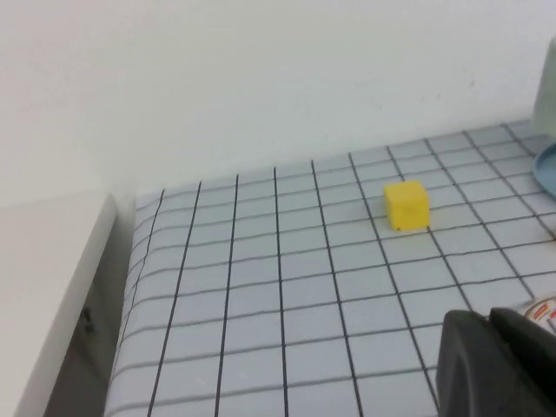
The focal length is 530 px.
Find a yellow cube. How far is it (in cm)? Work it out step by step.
Pixel: (407, 204)
Edge pixels: (403, 181), (411, 229)
Apparent size = √((411 - 403)² + (229 - 181)²) = 49 px
True size ≈ 4.8 cm
Depth = focal length × true size / apparent size = 530 × 4.8 / 49 = 51.9 cm
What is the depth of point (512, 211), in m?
0.514
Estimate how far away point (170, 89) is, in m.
0.626
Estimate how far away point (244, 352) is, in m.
0.405
